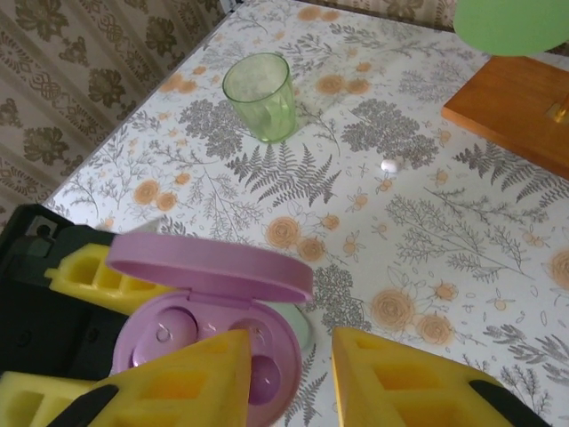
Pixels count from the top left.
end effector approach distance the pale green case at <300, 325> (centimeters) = 20.1
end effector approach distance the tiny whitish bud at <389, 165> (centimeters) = 32.9
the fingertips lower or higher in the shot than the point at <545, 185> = lower
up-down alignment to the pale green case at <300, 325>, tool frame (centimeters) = 17.9 down
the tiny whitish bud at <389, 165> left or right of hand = right
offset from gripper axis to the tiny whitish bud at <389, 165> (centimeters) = 12.4 to the right; 5.1 down
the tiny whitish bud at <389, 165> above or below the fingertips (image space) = above
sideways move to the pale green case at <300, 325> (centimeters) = 1.4 to the right
